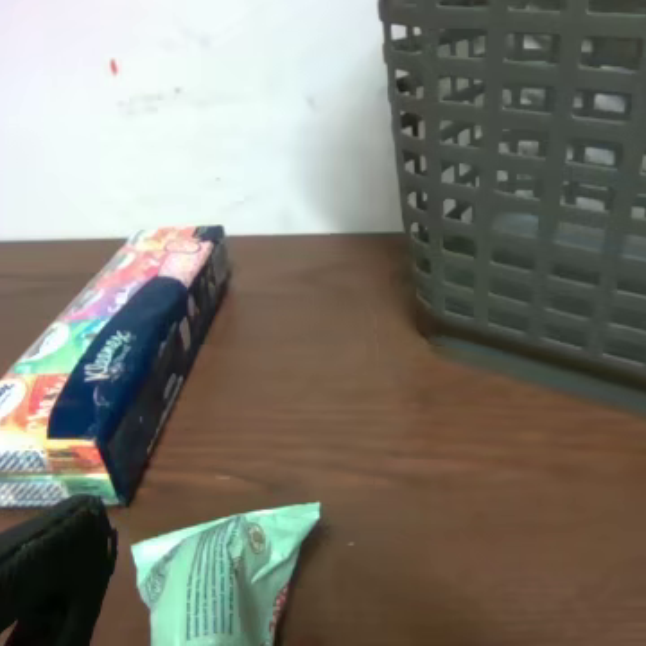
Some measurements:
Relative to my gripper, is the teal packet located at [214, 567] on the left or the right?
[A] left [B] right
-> [A] left
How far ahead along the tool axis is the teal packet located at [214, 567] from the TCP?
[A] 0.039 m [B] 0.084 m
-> [B] 0.084 m
